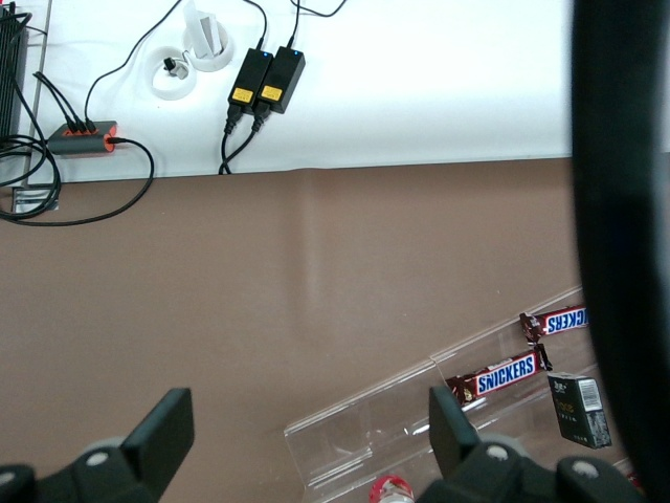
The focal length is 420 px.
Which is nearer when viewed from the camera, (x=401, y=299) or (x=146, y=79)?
(x=401, y=299)

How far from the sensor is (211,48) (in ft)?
2.206

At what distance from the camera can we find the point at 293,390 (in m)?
0.567

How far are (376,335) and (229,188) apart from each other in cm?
32.8

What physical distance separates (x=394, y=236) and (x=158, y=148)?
1.321ft

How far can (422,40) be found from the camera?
71.7cm

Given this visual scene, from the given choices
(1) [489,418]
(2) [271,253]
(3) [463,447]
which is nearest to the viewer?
(3) [463,447]

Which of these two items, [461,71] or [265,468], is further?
[461,71]

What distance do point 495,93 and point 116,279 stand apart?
66.1 centimetres

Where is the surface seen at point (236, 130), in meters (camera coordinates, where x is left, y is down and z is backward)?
(0.169, -0.189, -0.668)

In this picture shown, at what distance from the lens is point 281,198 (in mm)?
659

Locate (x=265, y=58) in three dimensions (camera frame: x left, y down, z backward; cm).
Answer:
(12.2, -30.5, -66.8)

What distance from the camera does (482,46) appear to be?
71.8 centimetres

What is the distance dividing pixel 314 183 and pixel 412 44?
0.984 ft

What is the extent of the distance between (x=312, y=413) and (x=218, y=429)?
12.7 cm

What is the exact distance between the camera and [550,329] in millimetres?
554

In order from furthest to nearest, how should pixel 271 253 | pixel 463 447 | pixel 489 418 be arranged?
pixel 271 253, pixel 489 418, pixel 463 447

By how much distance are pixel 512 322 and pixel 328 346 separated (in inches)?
10.33

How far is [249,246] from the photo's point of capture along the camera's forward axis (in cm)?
62.5

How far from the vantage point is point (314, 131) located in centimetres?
68.0

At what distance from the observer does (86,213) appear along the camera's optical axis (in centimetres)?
65.5

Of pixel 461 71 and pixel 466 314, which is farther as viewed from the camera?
pixel 461 71

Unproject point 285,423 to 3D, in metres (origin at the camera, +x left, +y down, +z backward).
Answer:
(0.075, 0.235, -0.557)
